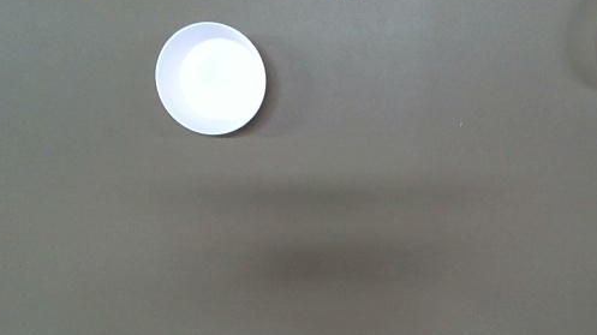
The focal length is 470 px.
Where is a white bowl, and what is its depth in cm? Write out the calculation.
Position in the image: (210, 72)
Edge pixels: (210, 22), (210, 133)
Apparent span = 133 - 22 = 111 px
Real span ≈ 12.3 cm
Distance from the camera = focal length * real span / apparent span = 470 * 12.3 / 111 = 52.1 cm
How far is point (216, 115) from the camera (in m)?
0.55
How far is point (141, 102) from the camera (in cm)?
55.2
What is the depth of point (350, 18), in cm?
52.9
